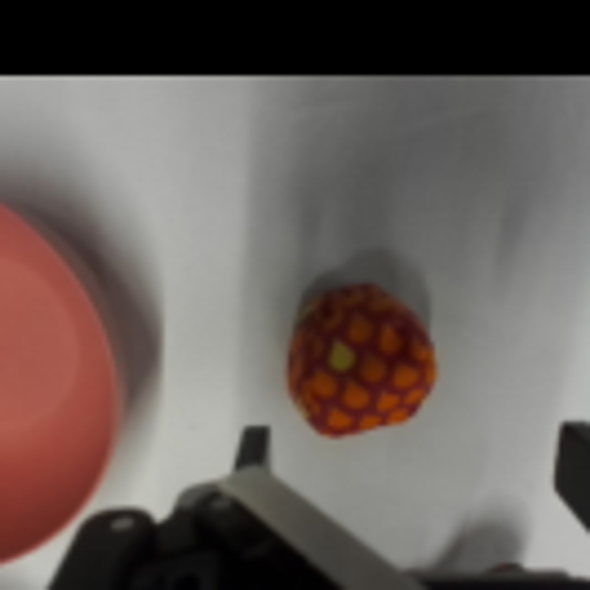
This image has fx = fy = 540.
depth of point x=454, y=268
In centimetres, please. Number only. 25.6
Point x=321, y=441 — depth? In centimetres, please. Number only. 27.2
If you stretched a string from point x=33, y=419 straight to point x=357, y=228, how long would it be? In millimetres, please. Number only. 188
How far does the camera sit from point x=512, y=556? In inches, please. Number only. 11.0
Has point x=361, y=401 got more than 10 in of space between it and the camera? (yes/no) No
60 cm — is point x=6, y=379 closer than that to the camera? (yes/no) Yes
